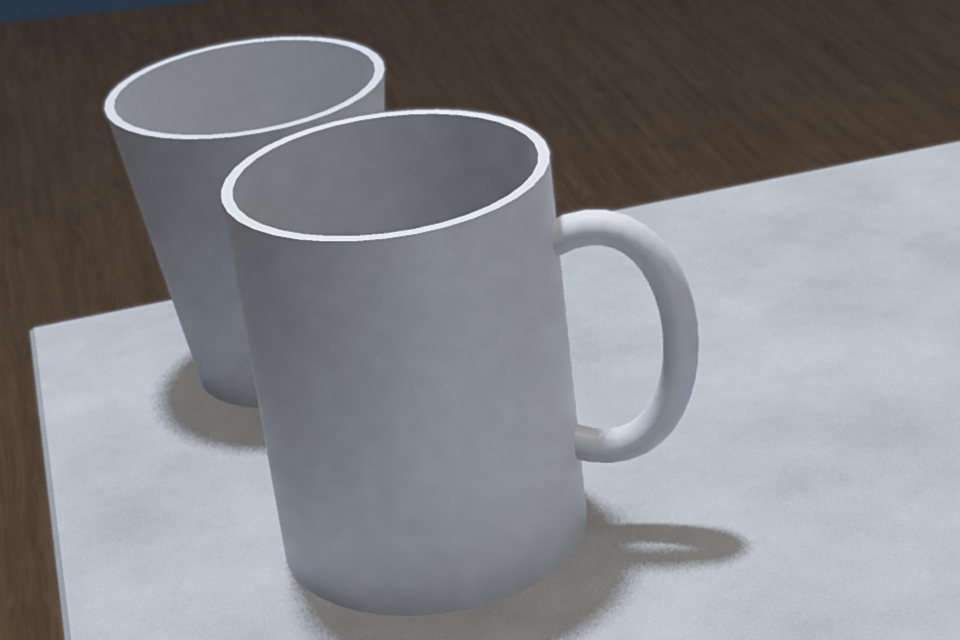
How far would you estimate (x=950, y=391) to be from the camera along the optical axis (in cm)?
67.0

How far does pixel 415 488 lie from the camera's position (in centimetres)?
57.3

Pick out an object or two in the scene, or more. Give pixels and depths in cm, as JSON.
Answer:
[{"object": "mug", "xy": [429, 355], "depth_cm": 55.6}]

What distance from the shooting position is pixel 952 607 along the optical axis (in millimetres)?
567

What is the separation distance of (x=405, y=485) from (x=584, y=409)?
0.13m

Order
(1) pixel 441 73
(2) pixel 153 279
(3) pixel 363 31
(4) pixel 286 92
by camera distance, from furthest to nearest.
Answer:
(3) pixel 363 31
(1) pixel 441 73
(2) pixel 153 279
(4) pixel 286 92

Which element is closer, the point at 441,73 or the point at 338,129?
the point at 338,129

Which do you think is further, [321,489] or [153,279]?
[153,279]

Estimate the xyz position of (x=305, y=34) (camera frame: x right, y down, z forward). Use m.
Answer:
(-0.289, -0.473, 3.527)

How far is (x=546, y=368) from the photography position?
1.905 feet

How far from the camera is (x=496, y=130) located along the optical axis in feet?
1.99

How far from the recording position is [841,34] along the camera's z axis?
324.1 cm

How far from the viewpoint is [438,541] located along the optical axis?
0.58 meters

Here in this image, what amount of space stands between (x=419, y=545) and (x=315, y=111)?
20.7cm

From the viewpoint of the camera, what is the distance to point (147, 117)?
28.19 inches

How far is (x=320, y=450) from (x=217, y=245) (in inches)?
4.83

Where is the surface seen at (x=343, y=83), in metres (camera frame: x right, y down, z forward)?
(-0.046, -0.080, 0.723)

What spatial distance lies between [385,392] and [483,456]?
0.03m
